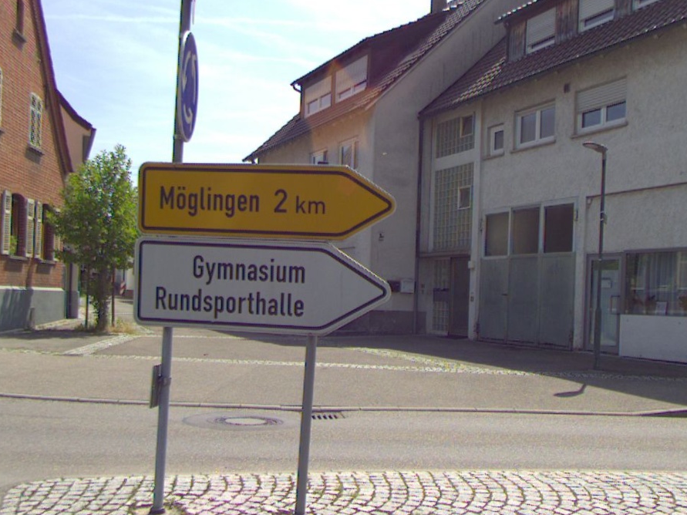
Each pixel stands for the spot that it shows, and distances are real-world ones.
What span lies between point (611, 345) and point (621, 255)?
181 centimetres

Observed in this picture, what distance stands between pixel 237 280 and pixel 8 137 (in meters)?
16.7

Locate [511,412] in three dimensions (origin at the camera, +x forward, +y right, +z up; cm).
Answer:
(897, 197, -177)

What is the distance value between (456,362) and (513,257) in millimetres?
6741

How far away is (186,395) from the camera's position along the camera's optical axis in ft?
30.3

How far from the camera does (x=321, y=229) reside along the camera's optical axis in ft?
14.2

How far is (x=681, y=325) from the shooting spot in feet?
48.1

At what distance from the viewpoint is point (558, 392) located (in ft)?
34.8

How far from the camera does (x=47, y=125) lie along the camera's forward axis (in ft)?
71.1

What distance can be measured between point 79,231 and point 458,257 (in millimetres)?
10975

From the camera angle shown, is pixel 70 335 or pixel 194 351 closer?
pixel 194 351

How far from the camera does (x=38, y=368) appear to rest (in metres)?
10.6

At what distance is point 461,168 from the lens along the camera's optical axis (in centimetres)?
2138

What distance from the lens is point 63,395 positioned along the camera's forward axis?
8.83m

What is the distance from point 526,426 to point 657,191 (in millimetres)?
8975

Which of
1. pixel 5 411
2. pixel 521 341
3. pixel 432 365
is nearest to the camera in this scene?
pixel 5 411

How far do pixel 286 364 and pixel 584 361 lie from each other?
5.30 metres

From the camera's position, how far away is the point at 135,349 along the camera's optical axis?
13.8 meters

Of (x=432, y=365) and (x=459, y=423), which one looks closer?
(x=459, y=423)

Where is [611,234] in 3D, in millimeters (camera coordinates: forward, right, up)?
(16370, 5641, 441)

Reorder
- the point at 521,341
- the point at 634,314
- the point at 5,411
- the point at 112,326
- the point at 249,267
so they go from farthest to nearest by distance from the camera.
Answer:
the point at 112,326
the point at 521,341
the point at 634,314
the point at 5,411
the point at 249,267

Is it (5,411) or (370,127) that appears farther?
(370,127)

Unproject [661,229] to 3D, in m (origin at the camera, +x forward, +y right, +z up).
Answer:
(15.27, 6.23, 0.52)
